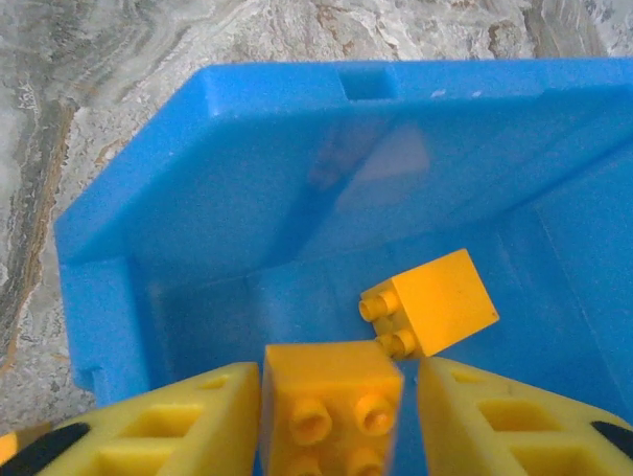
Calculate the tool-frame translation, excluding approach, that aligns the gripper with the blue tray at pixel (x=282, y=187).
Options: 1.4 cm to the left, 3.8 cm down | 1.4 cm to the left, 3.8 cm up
1.4 cm to the left, 3.8 cm up
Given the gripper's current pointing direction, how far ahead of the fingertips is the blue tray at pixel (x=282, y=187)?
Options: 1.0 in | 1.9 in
1.0 in
